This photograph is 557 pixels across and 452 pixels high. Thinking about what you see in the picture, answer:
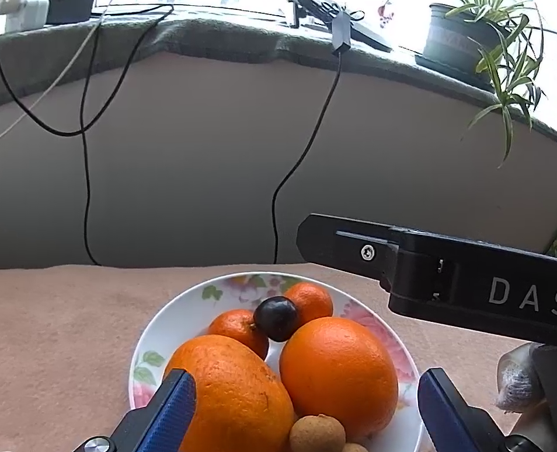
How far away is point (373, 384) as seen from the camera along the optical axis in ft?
0.542

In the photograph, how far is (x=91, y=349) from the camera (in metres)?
0.215

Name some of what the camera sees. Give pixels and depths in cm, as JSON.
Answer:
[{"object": "dark plum", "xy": [277, 319], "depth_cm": 20.5}, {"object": "grey low wall", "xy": [198, 171], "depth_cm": 40.1}, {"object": "potted plant", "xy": [478, 37], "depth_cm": 40.1}]

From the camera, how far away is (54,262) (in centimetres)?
41.2

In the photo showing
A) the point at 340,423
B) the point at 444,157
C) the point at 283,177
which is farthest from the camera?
the point at 444,157

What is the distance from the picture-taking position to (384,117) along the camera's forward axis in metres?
0.422

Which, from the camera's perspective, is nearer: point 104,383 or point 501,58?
point 104,383

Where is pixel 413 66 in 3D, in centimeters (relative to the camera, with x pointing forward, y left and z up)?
(39.7, -16.2, 20.6)

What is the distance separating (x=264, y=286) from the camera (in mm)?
260

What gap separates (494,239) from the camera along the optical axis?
0.612 metres

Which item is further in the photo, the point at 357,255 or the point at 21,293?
the point at 21,293

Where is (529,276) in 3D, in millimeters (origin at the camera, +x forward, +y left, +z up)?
(65, -55, -9)

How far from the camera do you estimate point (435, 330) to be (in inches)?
11.35

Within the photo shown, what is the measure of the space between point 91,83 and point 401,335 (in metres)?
0.385

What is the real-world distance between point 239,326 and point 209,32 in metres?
0.289

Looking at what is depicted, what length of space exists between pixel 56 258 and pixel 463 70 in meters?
0.633

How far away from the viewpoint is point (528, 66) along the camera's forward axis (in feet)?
1.043

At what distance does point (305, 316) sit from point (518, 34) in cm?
44.3
